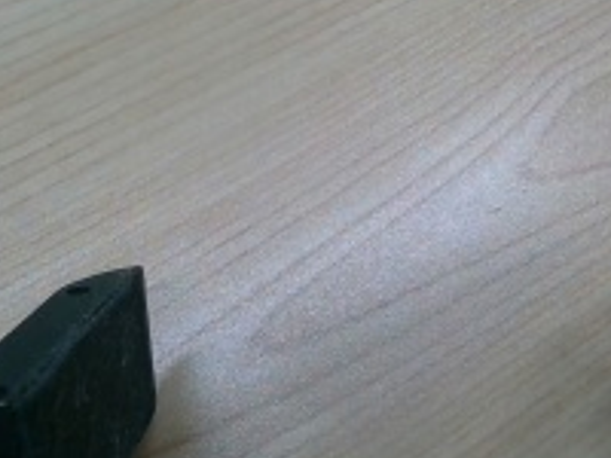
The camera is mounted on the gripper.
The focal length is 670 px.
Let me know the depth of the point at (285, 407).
In this image, the depth of the point at (285, 407) is roughly 104 mm.
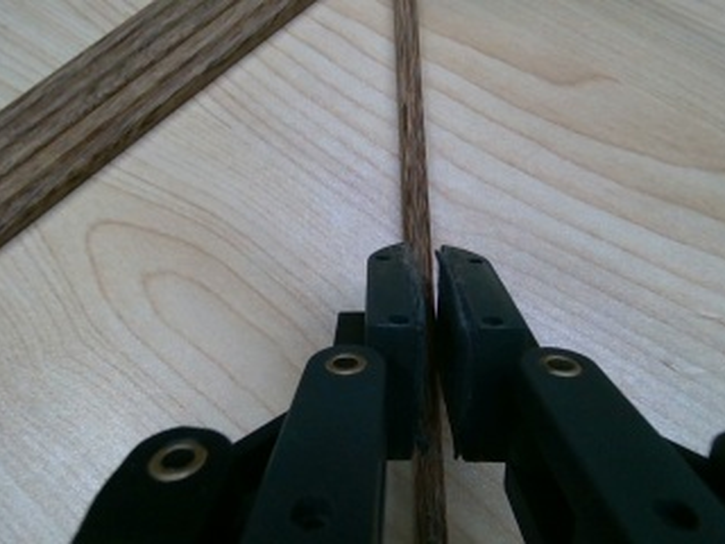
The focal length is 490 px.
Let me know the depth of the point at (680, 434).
In this image, the depth of the point at (680, 434) is roughly 102 mm.
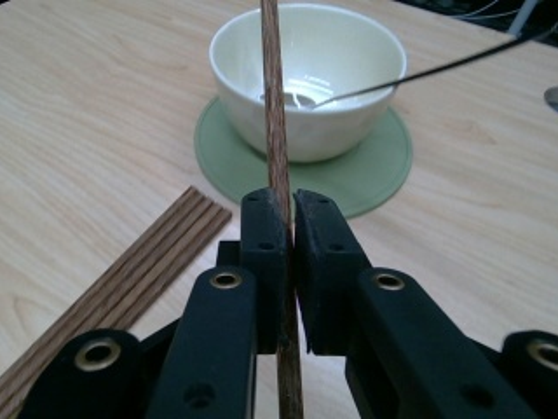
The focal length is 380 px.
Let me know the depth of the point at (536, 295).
In this image, the depth of the point at (536, 295) is roughly 221 mm.
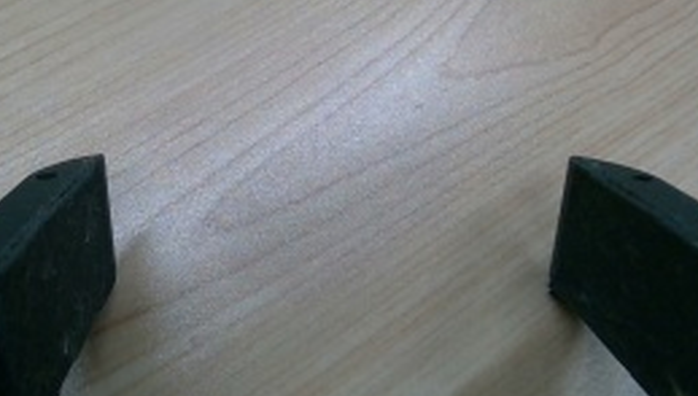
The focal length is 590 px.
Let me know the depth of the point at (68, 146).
In this image, the depth of the point at (68, 146) is roughly 111 mm.
